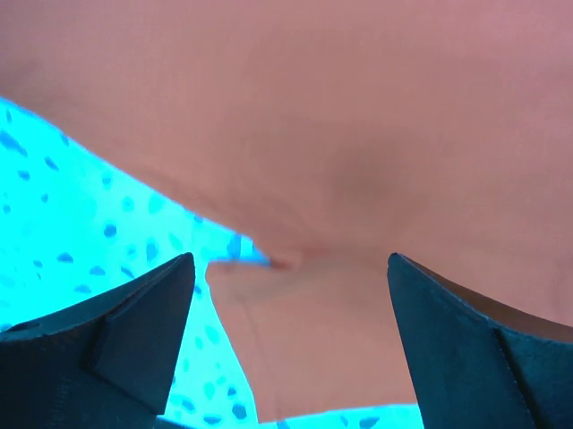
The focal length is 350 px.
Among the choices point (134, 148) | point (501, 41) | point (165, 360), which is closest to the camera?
point (165, 360)

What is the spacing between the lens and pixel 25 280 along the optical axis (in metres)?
0.321

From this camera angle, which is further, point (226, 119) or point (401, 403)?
point (401, 403)

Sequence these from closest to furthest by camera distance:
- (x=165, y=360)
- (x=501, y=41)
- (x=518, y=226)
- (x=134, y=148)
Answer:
(x=165, y=360)
(x=501, y=41)
(x=518, y=226)
(x=134, y=148)

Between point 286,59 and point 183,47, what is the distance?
0.072 m

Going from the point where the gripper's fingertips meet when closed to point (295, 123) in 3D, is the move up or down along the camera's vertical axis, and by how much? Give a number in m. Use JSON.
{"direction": "up", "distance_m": 0.081}

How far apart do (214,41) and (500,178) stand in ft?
0.660

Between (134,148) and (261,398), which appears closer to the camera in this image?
(134,148)

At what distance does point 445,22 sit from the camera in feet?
0.652

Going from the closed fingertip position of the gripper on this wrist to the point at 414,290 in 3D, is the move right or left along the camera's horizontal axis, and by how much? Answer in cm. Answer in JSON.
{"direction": "right", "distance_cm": 4.2}

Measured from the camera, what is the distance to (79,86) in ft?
0.844

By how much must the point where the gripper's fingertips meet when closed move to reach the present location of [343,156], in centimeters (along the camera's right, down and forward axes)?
(3.4, -5.9, 8.1)

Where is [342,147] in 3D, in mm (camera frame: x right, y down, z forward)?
(32, -47, 230)

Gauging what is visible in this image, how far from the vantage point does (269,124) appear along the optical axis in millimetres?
235

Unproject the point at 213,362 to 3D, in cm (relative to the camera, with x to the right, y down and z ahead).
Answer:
(-6.8, 12.2, 29.9)

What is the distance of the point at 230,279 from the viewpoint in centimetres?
27.4

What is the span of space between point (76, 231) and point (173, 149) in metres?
0.119

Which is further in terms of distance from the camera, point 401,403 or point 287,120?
point 401,403

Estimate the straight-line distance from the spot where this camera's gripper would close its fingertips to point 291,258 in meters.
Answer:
0.109

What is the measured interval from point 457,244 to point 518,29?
12.8 cm

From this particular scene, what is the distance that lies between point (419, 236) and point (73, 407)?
21.0 cm

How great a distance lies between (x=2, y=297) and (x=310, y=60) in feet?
1.168

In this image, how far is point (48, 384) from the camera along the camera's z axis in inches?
2.42

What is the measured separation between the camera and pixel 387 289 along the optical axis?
24.9 centimetres

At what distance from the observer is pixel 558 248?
0.218 metres

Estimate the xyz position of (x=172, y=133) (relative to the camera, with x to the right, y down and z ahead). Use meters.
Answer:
(-0.087, -0.062, 0.252)

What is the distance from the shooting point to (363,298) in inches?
10.03
